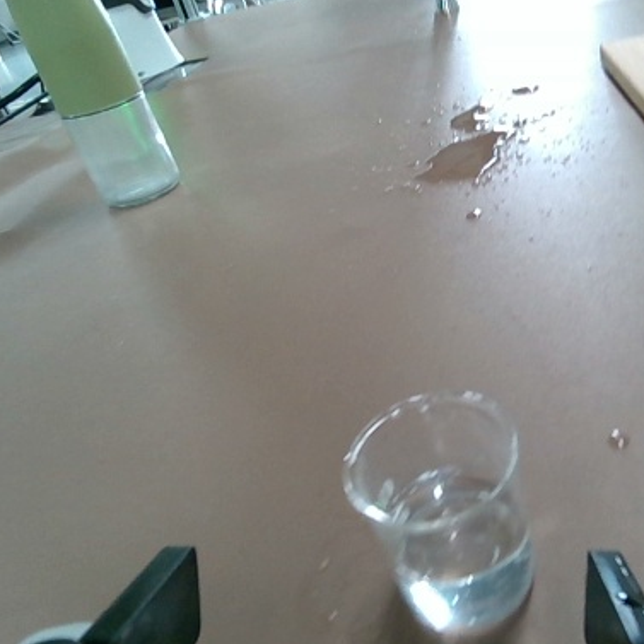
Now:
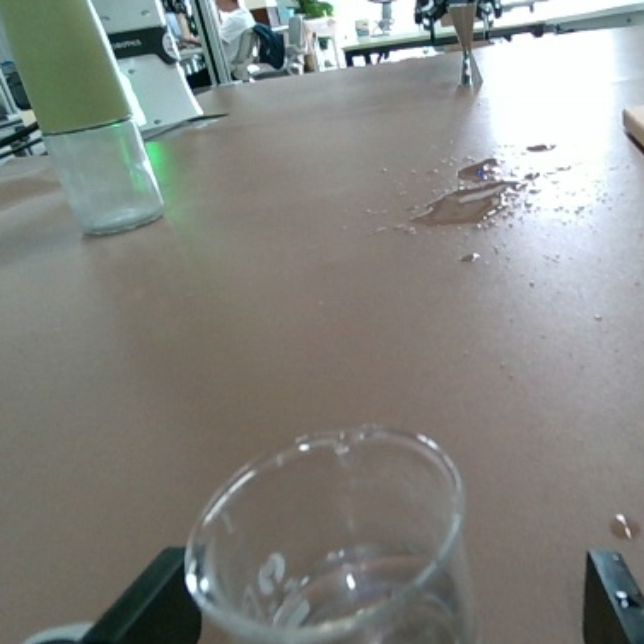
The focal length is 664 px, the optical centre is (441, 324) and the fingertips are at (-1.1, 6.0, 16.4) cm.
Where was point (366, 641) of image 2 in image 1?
[448, 533]
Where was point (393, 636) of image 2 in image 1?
[468, 529]
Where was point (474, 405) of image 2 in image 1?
[495, 353]
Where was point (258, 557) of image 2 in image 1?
[379, 481]
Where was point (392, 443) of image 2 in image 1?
[456, 402]
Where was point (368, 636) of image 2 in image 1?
[447, 531]
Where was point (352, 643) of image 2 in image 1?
[439, 535]
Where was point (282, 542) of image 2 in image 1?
[391, 472]
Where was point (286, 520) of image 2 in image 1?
[392, 457]
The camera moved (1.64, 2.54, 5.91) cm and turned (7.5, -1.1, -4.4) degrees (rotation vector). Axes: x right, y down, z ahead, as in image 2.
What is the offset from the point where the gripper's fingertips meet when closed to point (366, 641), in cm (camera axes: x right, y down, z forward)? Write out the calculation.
Match in image 1: (448, 533)
Lens distortion: small
Without the rotation = (448, 533) rotated by (-7.5, 1.1, 4.4) degrees = (441, 634)
Disparity in x = 441 − 366 = 75 px
Pixels from centre = 441 − 441 = 0 px
Depth = (focal length × move right − pixels from centre × move ahead) ÷ disparity = (664 × 1.64 − 0 × 5.91) ÷ 75 = (1088.96 − 0) ÷ 75 = 1088.96 ÷ 75 = 14.5 cm
Right of the camera = (x − centre x) × depth ÷ focal length = (366 − 441) × 14.5 ÷ 664 = -1.6 cm
Down from the camera = (y − centre y) × depth ÷ focal length = (641 − 324) × 14.5 ÷ 664 = 6.9 cm
From the fingertips = (right, down, depth) − fingertips = (-1.6, 6.9, 14.5) − (-1.1, 6.0, 16.4) = (-0.5, 0.9, -1.9) cm
Is that point where the fingertips would close? yes
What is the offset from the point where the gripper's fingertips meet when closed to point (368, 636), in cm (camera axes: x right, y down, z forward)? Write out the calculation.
Match in image 1: (447, 531)
Lens distortion: small
Without the rotation = (447, 531) rotated by (-7.5, 1.1, 4.4) degrees = (440, 631)
Disparity in x = 440 − 368 = 72 px
Pixels from centre = 440 − 441 = -1 px
Depth = (focal length × move right − pixels from centre × move ahead) ÷ disparity = (664 × 1.64 − (-1) × 5.91) ÷ 72 = (1088.96 − (-5.91)) ÷ 72 = 1094.87 ÷ 72 = 15.2 cm
Right of the camera = (x − centre x) × depth ÷ focal length = (368 − 441) × 15.2 ÷ 664 = -1.7 cm
Down from the camera = (y − centre y) × depth ÷ focal length = (636 − 324) × 15.2 ÷ 664 = 7.1 cm
From the fingertips = (right, down, depth) − fingertips = (-1.7, 7.1, 15.2) − (-1.1, 6.0, 16.4) = (-0.6, 1.1, -1.2) cm
Is that point where the fingertips would close? maybe
